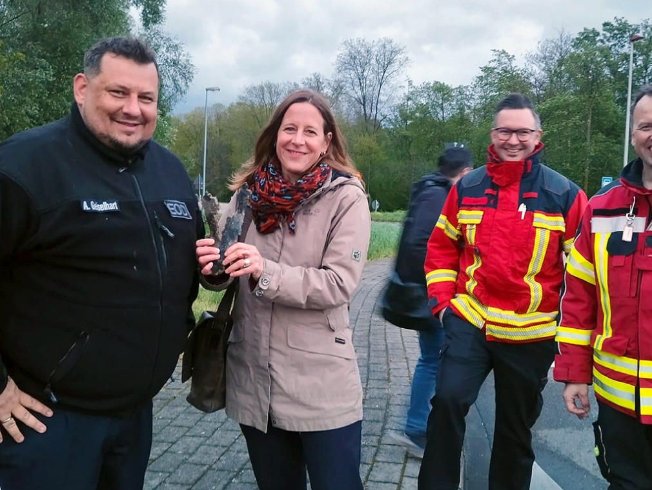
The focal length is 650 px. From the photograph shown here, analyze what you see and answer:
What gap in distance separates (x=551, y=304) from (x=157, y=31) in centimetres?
2646

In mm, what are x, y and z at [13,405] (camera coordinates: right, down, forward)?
(-985, 508, 2067)

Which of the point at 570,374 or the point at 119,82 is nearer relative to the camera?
the point at 119,82

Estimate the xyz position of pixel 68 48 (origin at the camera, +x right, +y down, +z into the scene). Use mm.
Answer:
(-8258, -6332, 20692)

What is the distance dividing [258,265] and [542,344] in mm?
1641

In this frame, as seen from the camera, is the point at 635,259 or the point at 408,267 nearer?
the point at 635,259

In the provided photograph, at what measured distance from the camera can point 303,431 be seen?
8.12ft

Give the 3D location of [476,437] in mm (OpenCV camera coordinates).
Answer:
(1150, 1469, 5036)

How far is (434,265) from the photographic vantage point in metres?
3.54

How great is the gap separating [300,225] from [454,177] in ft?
6.77

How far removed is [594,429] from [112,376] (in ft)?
6.47

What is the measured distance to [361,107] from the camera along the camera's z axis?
49.5 m

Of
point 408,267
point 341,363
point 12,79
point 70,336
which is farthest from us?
point 12,79

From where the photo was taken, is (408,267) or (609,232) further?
(408,267)

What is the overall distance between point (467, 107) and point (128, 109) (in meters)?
43.9

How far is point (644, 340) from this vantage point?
2506mm

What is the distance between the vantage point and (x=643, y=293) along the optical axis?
252 cm

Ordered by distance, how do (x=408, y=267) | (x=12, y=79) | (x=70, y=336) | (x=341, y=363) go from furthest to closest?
(x=12, y=79) → (x=408, y=267) → (x=341, y=363) → (x=70, y=336)

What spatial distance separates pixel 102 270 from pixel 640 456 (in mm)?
2160

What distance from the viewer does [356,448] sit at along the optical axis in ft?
8.34

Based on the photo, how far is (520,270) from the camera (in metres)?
3.17

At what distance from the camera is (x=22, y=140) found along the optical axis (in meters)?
2.10

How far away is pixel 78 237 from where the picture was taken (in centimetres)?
208
